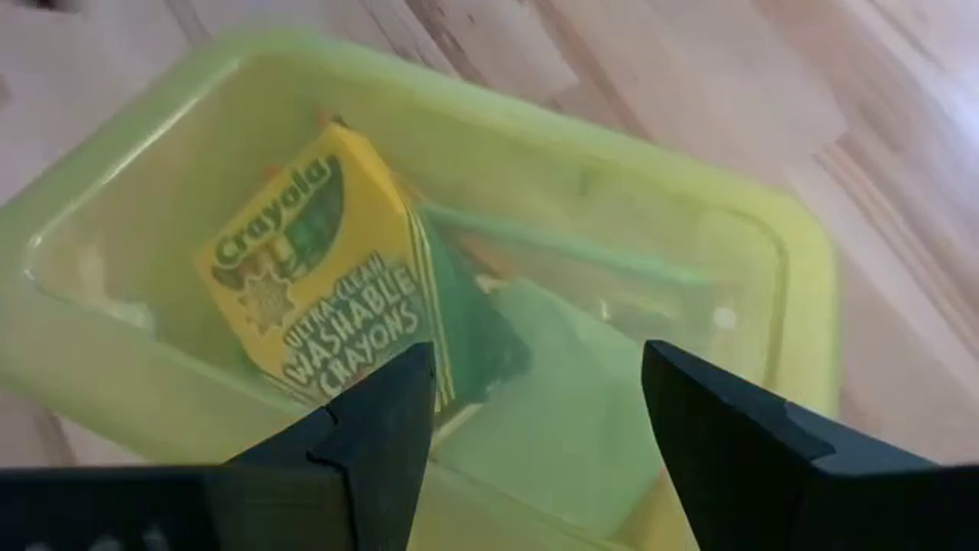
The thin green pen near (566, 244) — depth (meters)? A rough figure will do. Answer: roughly 0.22 metres
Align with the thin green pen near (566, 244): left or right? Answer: right
